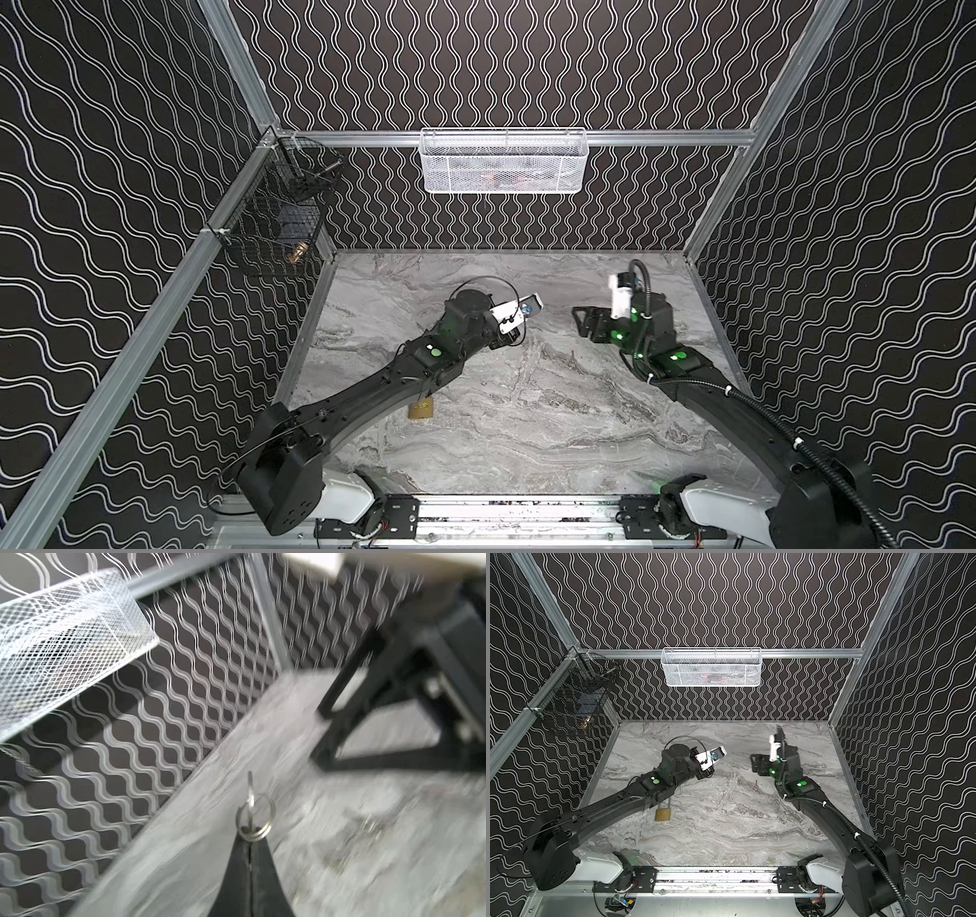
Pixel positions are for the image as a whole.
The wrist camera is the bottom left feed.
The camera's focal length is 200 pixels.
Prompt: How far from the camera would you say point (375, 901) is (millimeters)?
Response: roughly 244 millimeters

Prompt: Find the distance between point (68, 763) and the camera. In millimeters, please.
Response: roughly 415 millimeters

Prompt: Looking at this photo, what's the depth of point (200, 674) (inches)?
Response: roughly 23 inches

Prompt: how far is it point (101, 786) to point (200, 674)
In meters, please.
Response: roughly 0.34 meters

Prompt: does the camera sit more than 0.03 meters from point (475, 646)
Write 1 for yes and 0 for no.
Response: 1

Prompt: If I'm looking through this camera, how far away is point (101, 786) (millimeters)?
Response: roughly 458 millimeters

